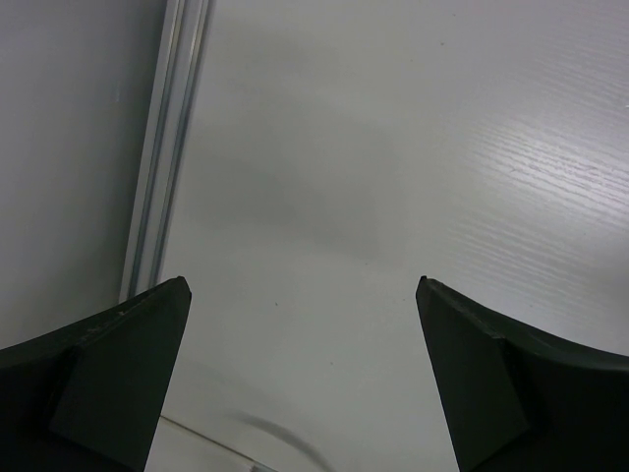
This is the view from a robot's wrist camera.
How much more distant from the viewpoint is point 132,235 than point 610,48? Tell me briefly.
0.144 m farther.
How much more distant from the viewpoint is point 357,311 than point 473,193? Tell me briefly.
0.045 m farther.
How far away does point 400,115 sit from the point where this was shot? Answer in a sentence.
Point 400,115 sits about 0.263 m away.
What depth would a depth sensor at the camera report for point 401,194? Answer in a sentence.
I'd estimate 0.277 m.
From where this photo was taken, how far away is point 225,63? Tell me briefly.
Approximately 0.282 m.
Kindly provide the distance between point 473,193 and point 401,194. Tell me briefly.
Approximately 0.049 m.
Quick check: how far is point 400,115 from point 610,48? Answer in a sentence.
I get 0.125 m.
